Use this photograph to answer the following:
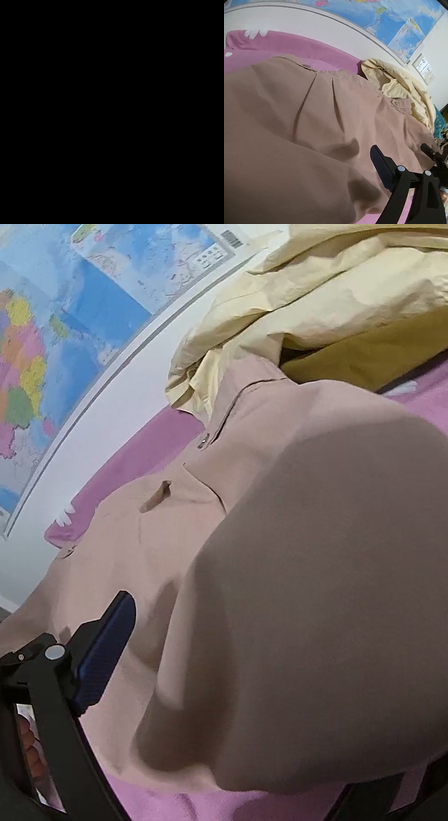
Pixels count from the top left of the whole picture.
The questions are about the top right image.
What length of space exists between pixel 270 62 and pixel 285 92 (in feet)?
0.18

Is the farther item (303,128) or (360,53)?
(360,53)

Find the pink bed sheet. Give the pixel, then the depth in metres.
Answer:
(279, 50), 0.232 metres

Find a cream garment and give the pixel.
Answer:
[400,82]

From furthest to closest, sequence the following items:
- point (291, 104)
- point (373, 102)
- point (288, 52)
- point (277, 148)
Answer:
point (288, 52) > point (373, 102) > point (291, 104) > point (277, 148)

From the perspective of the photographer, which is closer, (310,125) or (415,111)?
(310,125)

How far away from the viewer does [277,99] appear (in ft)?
0.32

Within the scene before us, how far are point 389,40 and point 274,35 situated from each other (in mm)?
358

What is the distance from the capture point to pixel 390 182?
0.196ft

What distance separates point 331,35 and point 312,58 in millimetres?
89

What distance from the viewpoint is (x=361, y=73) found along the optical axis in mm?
337

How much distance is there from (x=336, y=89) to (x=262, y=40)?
280 mm

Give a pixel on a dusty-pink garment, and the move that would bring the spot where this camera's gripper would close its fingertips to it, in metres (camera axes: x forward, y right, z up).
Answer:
(340, 107), offset (-0.004, 0.011, 0.048)

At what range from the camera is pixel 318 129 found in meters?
0.10

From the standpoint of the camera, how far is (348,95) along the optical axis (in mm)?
143

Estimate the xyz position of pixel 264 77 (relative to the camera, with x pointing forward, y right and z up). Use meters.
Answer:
(0.098, -0.082, 0.042)

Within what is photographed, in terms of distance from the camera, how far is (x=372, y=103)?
17.4 centimetres

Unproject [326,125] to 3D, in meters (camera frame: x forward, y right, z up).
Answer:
(0.105, -0.009, -0.013)

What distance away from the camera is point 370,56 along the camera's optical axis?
31.8 cm

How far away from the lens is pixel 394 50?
0.963ft
